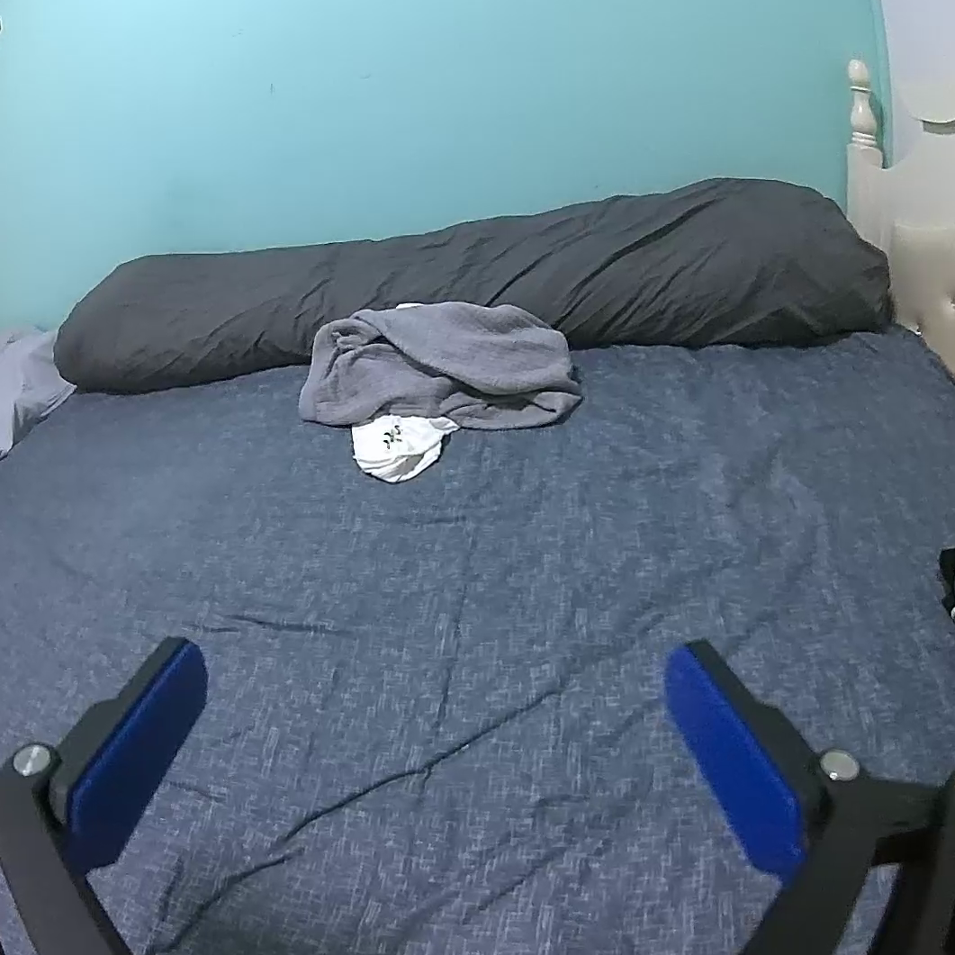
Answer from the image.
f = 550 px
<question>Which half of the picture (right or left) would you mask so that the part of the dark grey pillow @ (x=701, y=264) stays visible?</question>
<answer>Left.</answer>
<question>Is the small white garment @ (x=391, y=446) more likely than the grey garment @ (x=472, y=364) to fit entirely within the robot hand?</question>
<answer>Yes.</answer>
